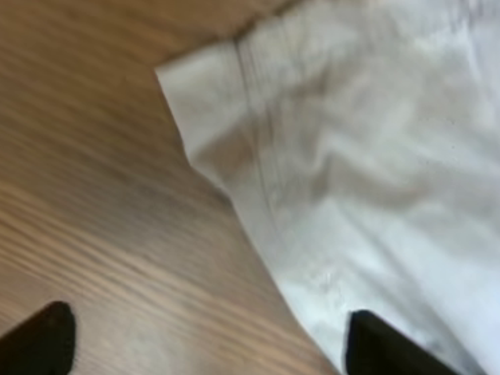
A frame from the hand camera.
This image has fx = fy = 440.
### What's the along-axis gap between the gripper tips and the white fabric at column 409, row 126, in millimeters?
129 mm

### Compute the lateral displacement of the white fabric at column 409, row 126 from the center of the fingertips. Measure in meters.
right by 0.096 m

